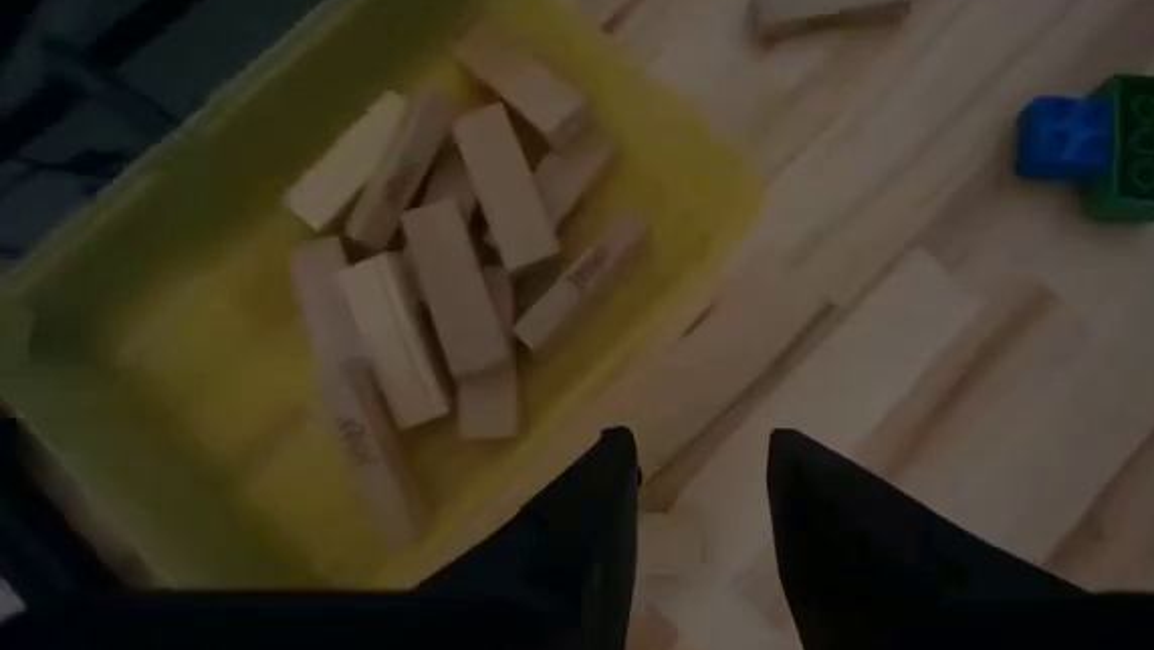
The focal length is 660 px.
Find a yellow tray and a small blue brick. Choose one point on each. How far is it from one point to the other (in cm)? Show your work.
Yellow tray: at (154, 354), depth ~ 29.9 cm
Small blue brick: at (1064, 124), depth ~ 30.0 cm
Offset across the image ~ 43.4 cm
Depth offset = 30.0 - 29.9 = 0.1 cm
Total distance = sqrt(offset across the image**2 + depth offset**2) = sqrt(43.4**2 + 0.1**2) = 43.4 cm
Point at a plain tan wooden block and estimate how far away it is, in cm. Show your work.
Position in the image: (521, 231)
Edge pixels: (478, 199), (533, 177)
Size in pixels = sqrt((533 - 478)**2 + (199 - 177)**2) = 59 px
Actual size ~ 2.5 cm
Distance from the camera = focal length * actual size / size in pixels = 660 * 2.5 / 59 = 28.0 cm
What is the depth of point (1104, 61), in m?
0.326
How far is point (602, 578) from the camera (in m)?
0.069
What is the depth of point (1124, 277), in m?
0.307
